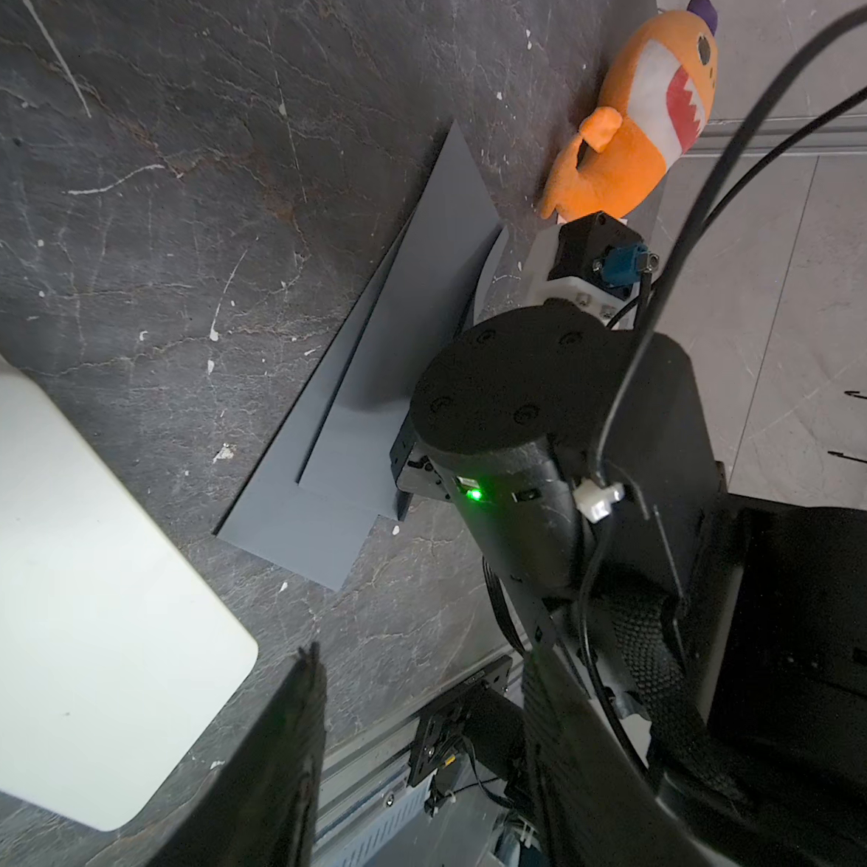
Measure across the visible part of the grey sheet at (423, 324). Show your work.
Real size ≈ 21.9 cm
Opposite edges: (349, 501), (483, 182)
Apparent size = √((483 − 349)² + (501 − 182)²) = 346 px
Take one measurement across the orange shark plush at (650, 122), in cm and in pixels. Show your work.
Real size ≈ 9.1 cm
Opposite edges: (600, 93), (690, 146)
Apparent size = √((690 − 600)² + (146 − 93)²) = 104 px
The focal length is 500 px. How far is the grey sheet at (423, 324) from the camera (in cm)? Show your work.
Distance from the camera = focal length × real size ÷ apparent size = 500 × 21.9 ÷ 346 = 31.6 cm
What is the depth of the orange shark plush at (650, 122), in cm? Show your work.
Distance from the camera = focal length × real size ÷ apparent size = 500 × 9.1 ÷ 104 = 43.8 cm
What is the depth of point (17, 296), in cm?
15.2
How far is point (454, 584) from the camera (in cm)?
45.1
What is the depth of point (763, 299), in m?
0.730
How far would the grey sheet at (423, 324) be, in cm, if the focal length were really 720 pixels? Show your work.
Distance from the camera = focal length × real size ÷ apparent size = 720 × 21.9 ÷ 346 = 45.6 cm
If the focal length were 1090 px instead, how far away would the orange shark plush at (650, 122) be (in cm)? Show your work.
Distance from the camera = focal length × real size ÷ apparent size = 1090 × 9.1 ÷ 104 = 95.4 cm
